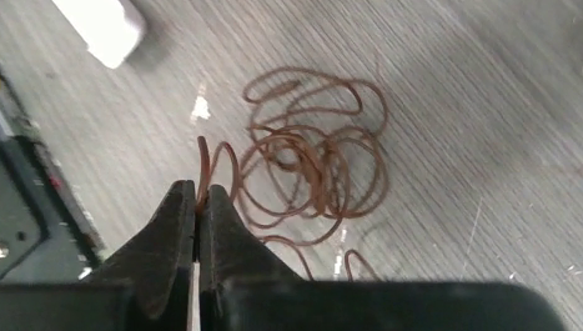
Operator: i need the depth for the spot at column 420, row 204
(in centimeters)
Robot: I'd say 26.3 centimeters.
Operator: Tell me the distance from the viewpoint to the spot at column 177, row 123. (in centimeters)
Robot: Depth: 29.4 centimeters.
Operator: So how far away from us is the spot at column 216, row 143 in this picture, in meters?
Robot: Roughly 0.289 meters.
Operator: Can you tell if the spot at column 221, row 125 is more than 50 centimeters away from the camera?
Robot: no
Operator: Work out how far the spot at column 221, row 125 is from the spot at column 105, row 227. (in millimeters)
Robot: approx 97 millimeters
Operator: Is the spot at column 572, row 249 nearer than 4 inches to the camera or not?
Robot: no
